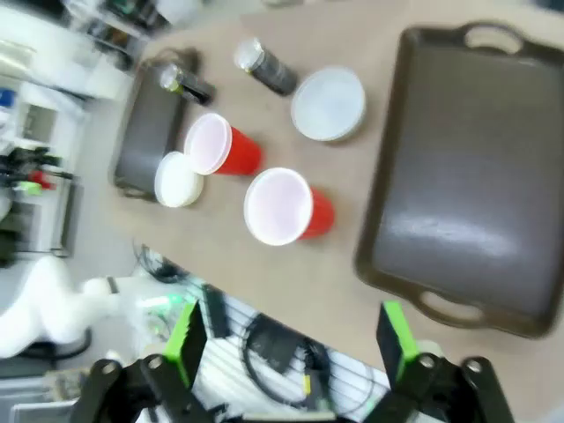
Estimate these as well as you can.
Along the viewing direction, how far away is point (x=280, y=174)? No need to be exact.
In this image, the depth of point (x=280, y=174) is roughly 16 inches.
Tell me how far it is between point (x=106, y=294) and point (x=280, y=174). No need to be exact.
The direct distance between point (x=106, y=294) and point (x=280, y=174) works out to 26 inches.
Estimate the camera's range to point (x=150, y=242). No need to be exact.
In this image, the depth of point (x=150, y=242) is roughly 29 inches.
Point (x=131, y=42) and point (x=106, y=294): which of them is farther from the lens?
Of the pair point (x=131, y=42) and point (x=106, y=294), the one farther out is point (x=131, y=42).
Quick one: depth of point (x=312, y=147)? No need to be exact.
Looking through the camera, point (x=312, y=147) is about 20 inches away.
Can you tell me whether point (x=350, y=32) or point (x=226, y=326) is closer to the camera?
Between point (x=350, y=32) and point (x=226, y=326), the one that comes first in depth is point (x=350, y=32).
